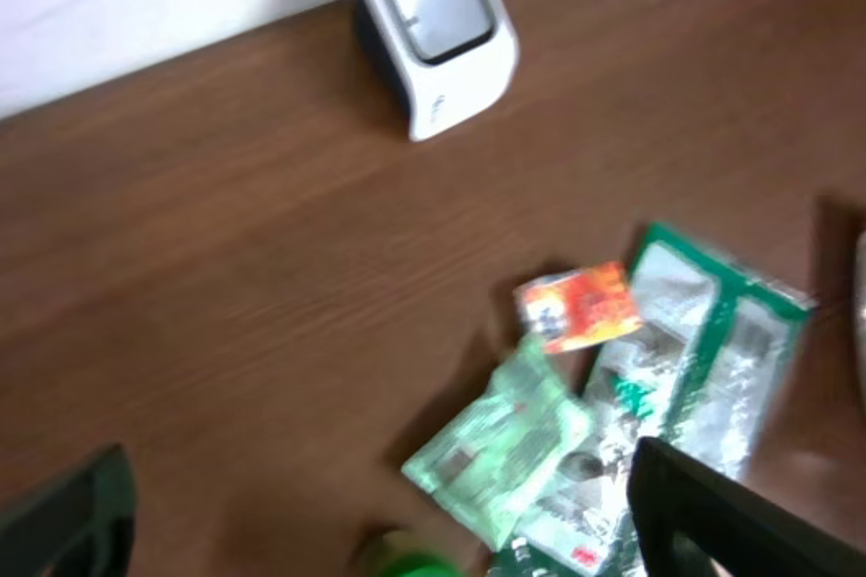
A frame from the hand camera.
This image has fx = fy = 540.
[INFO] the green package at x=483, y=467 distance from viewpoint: 34.9 centimeters
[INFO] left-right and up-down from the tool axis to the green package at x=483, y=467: 6.5 centimeters to the right, 19.0 centimeters down
